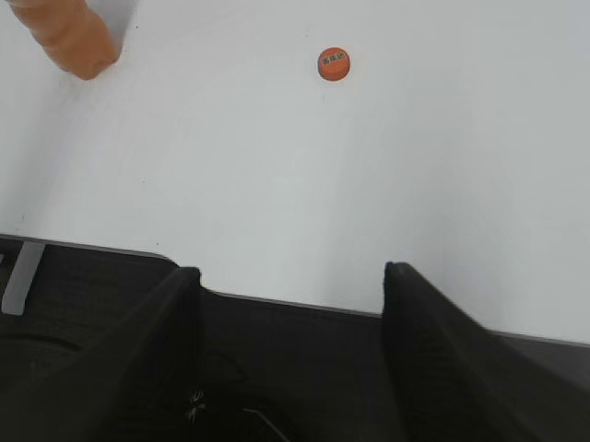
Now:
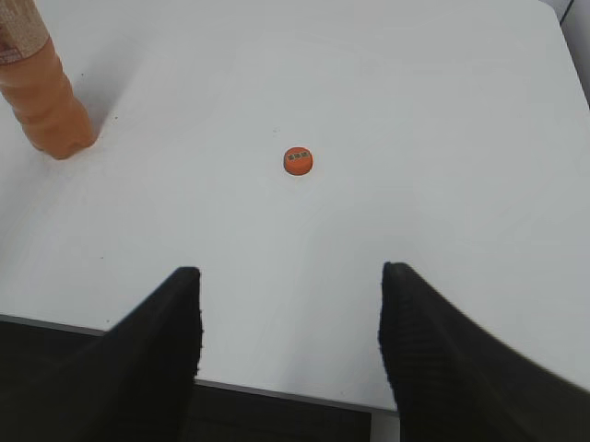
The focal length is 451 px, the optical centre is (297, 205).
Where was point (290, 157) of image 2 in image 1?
[325, 61]
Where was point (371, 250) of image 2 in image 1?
[414, 162]
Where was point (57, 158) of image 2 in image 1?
[85, 79]
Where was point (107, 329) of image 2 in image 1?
[154, 250]
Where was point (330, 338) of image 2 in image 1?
[371, 254]
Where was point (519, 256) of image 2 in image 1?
[580, 160]
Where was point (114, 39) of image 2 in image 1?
out of view
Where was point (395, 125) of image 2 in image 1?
[443, 13]
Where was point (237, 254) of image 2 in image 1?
[273, 172]
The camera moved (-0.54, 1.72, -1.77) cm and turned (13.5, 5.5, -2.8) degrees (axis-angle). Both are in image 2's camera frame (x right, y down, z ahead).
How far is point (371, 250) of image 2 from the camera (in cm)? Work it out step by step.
Match in image 1: (414, 162)
Lens distortion: small
Corrected for the turn = (414, 162) rotated by (-13.5, -5.5, 2.8) degrees = (369, 273)
Shift in y = 273 - 250 = 23 px
Pixels from centre = 273 - 205 = 68 px
Depth = (focal length * move down - pixels from centre * move ahead) / shift = (451 * 1.72 - 68 * (-1.77)) / 23 = (775.72 - (-120.36)) / 23 = 896.08 / 23 = 39.0 cm
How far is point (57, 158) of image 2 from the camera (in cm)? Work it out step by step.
Match in image 1: (85, 79)
Lens distortion: small
Corrected for the turn = (85, 79) rotated by (-13.5, -5.5, 2.8) degrees = (43, 174)
Shift in y = 174 - 158 = 16 px
Pixels from centre = 174 - 205 = -31 px
Depth = (focal length * move down - pixels from centre * move ahead) / shift = (451 * 1.72 - (-31) * (-1.77)) / 16 = (775.72 - 54.87) / 16 = 720.85 / 16 = 45.1 cm
